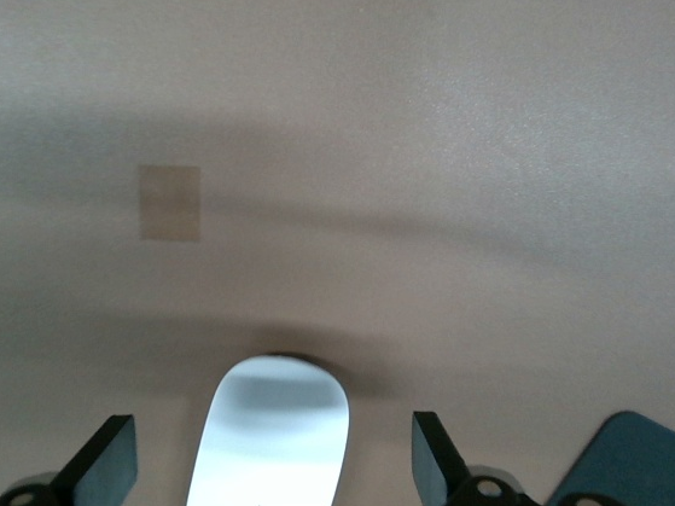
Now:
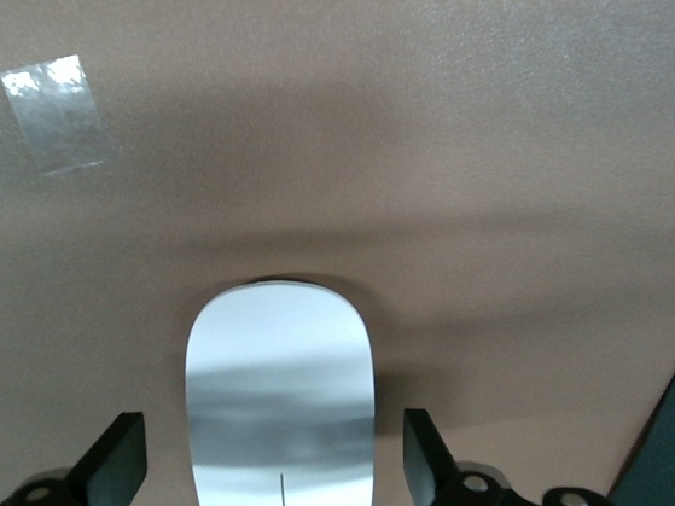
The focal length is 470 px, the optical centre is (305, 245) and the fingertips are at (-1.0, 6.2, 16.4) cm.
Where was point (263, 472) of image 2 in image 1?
[244, 499]
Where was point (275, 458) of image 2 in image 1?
[257, 489]
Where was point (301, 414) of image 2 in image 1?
[285, 458]
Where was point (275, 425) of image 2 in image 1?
[263, 465]
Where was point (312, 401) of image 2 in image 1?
[296, 449]
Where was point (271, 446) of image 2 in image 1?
[256, 481]
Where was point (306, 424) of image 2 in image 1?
[287, 467]
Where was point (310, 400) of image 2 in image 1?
[295, 448]
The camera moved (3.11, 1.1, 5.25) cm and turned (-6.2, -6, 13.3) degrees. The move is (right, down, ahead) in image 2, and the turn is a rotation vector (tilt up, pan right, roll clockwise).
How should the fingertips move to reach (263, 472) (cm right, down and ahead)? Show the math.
In image 1: (244, 499)
Lens distortion: small
Corrected for the turn = (244, 499) rotated by (6.2, 6, -13.3) degrees = (346, 438)
Shift in x = 346 − 263 = 83 px
Pixels from centre = 346 − 305 = 41 px
Depth = (focal length × move right − pixels from centre × move ahead) ÷ shift = (470 × 3.11 − 41 × 5.25) ÷ 83 = (1461.7 − 215.25) ÷ 83 = 1246.45 ÷ 83 = 15.0 cm
Right of the camera = (x − centre x) × depth ÷ focal length = (263 − 305) × 15.0 ÷ 470 = -1.3 cm
Down from the camera = (y − centre y) × depth ÷ focal length = (472 − 245) × 15.0 ÷ 470 = 7.2 cm
From the fingertips = (right, down, depth) − fingertips = (-1.3, 7.2, 15.0) − (-1.0, 6.2, 16.4) = (-0.3, 1.0, -1.4) cm
Between the fingers? yes
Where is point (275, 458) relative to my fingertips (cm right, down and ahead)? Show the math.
In image 1: (257, 489)
Lens distortion: small
Corrected for the turn = (257, 489) rotated by (6.2, 6, -13.3) degrees = (356, 427)
Shift in x = 356 − 275 = 81 px
Pixels from centre = 356 − 305 = 51 px
Depth = (focal length × move right − pixels from centre × move ahead) ÷ shift = (470 × 3.11 − 51 × 5.25) ÷ 81 = (1461.7 − 267.75) ÷ 81 = 1193.95 ÷ 81 = 14.7 cm
Right of the camera = (x − centre x) × depth ÷ focal length = (275 − 305) × 14.7 ÷ 470 = -0.9 cm
Down from the camera = (y − centre y) × depth ÷ focal length = (458 − 245) × 14.7 ÷ 470 = 6.7 cm
From the fingertips = (right, down, depth) − fingertips = (-0.9, 6.7, 14.7) − (-1.0, 6.2, 16.4) = (0.1, 0.5, -1.7) cm
Between the fingers? yes
